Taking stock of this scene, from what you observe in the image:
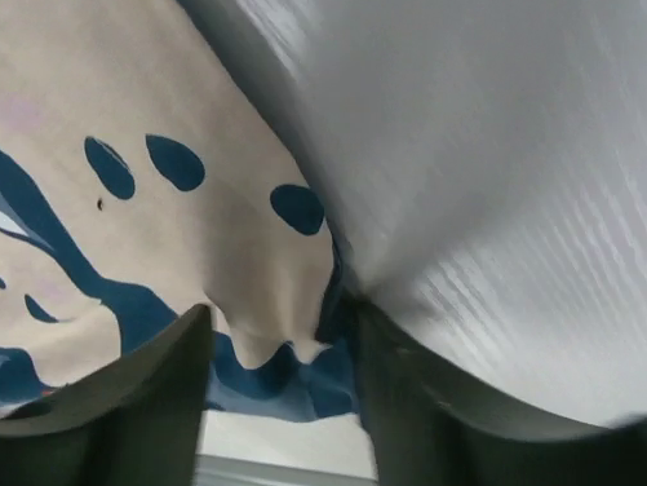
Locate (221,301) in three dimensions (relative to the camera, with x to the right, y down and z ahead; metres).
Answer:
(-0.033, 0.019, 0.160)

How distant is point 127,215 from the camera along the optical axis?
0.468 feet

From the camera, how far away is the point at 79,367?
0.239 meters

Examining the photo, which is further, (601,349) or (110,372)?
(601,349)

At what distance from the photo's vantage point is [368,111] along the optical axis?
0.317ft

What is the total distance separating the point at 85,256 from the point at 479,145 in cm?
13.6

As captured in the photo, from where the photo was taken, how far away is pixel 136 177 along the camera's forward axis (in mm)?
128

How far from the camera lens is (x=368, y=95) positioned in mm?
94

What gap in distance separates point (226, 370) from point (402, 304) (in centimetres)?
7.1

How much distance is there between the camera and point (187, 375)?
0.355ft

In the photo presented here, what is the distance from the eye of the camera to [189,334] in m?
0.112

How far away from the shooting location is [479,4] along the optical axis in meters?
0.077

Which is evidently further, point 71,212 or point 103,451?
point 71,212

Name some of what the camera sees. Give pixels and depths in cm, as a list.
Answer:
- cloth [145, 185]: 12.9 cm

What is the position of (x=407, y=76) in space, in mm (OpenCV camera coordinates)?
(15, -29, 89)

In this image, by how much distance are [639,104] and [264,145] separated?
0.068 m
